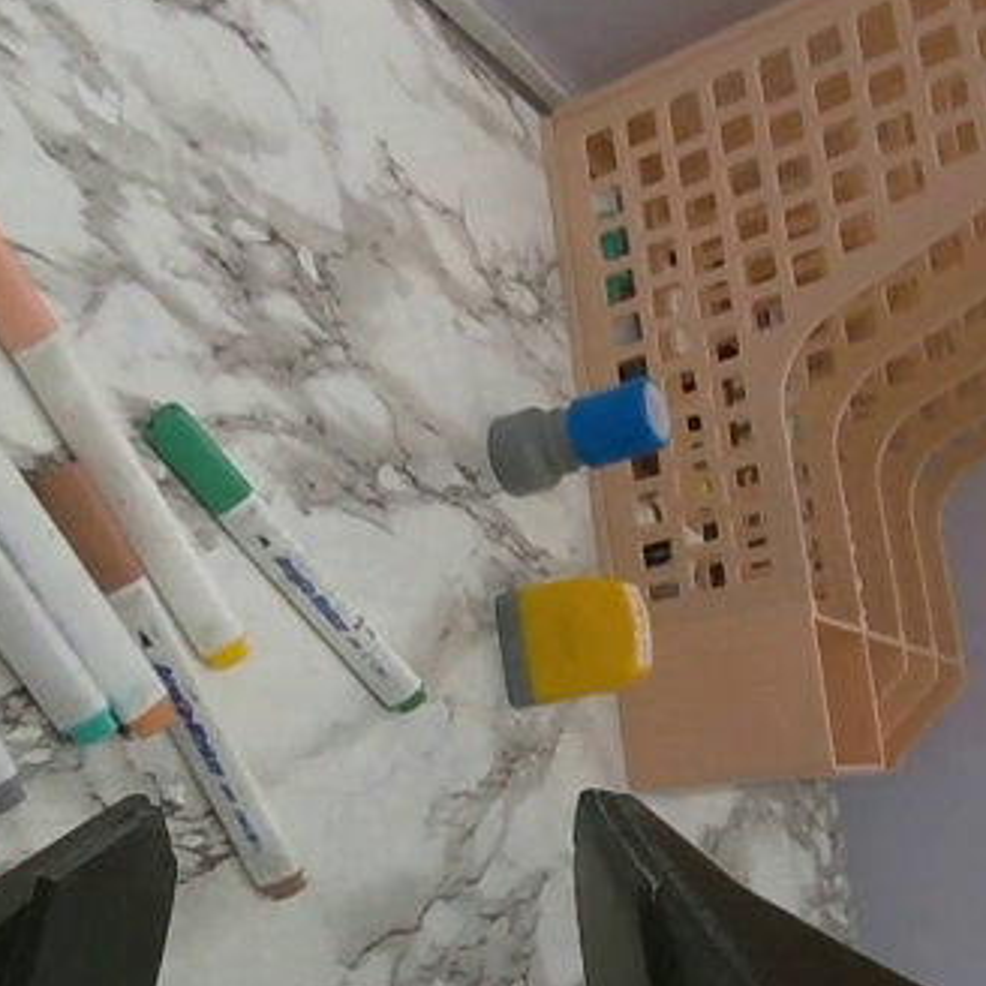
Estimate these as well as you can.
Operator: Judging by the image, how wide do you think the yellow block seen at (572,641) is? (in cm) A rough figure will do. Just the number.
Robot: 5
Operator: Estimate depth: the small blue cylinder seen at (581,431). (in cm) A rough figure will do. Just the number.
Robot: 44
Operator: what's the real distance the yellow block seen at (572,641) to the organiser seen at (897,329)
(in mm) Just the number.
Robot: 248
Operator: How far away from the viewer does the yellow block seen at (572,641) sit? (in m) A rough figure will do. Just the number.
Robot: 0.42
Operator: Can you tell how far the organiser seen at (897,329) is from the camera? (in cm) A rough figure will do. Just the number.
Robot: 54
